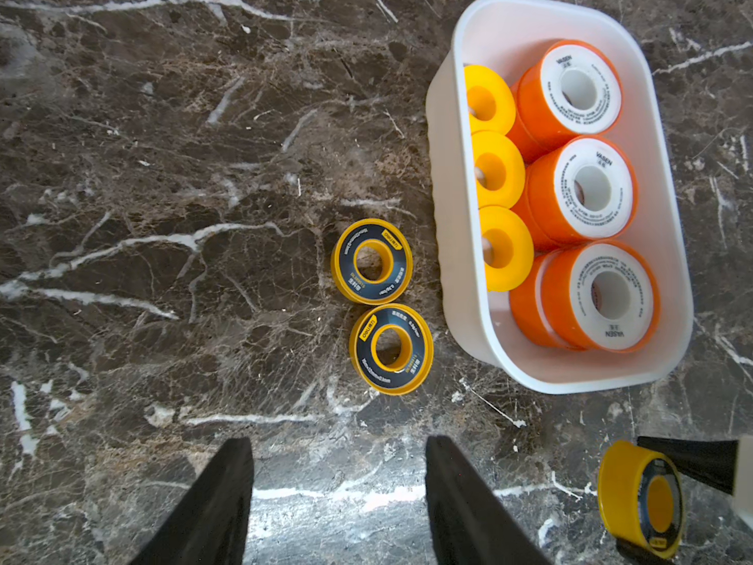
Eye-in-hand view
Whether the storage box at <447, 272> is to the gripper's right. yes
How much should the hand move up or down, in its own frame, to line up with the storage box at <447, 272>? 28 mm down
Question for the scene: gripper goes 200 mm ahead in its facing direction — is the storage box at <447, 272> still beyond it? no
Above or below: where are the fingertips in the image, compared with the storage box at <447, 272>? below
